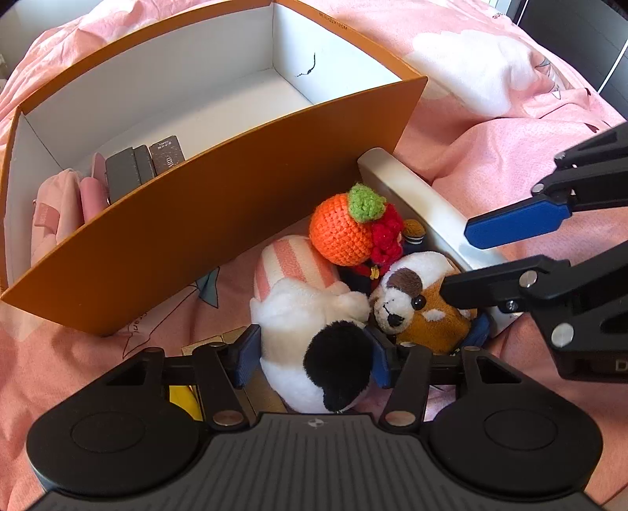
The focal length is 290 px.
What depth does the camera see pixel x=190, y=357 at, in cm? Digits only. 9.3
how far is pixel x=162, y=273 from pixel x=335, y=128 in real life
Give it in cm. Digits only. 14.1
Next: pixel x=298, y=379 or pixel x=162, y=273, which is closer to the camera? pixel x=298, y=379
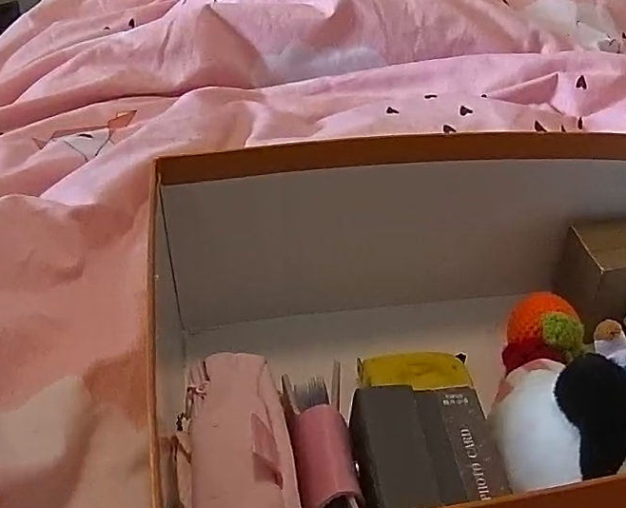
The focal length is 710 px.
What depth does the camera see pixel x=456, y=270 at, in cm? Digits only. 41.6
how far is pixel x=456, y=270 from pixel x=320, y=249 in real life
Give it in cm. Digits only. 8.5
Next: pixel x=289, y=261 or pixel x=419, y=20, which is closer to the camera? pixel x=289, y=261
